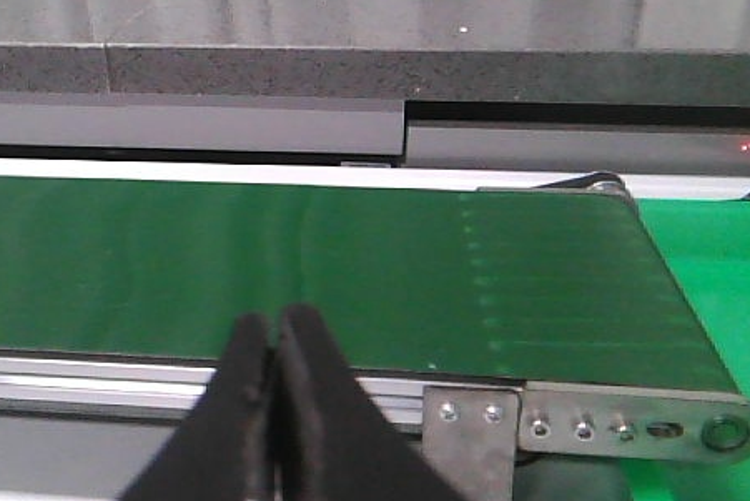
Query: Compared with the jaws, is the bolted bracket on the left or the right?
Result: right
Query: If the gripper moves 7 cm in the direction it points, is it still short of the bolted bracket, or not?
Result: yes
